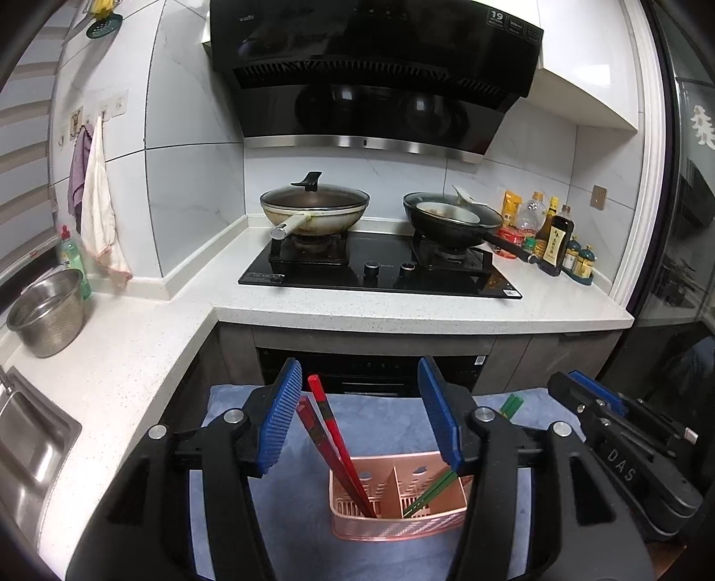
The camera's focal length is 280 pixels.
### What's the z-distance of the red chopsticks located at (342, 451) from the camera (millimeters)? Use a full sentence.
In this image, the depth of the red chopsticks located at (342, 451) is roughly 202 millimeters.

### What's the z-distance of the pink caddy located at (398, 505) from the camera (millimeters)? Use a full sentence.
In this image, the depth of the pink caddy located at (398, 505) is roughly 220 millimeters.

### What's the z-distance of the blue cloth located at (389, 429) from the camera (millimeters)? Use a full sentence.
In this image, the depth of the blue cloth located at (389, 429) is roughly 388 millimeters.

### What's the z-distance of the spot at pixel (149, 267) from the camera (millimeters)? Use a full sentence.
In this image, the depth of the spot at pixel (149, 267) is roughly 513 millimeters.

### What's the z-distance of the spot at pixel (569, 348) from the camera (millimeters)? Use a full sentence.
In this image, the depth of the spot at pixel (569, 348) is roughly 658 millimeters.

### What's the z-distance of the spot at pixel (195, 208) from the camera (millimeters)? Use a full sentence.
In this image, the depth of the spot at pixel (195, 208) is roughly 647 millimeters.

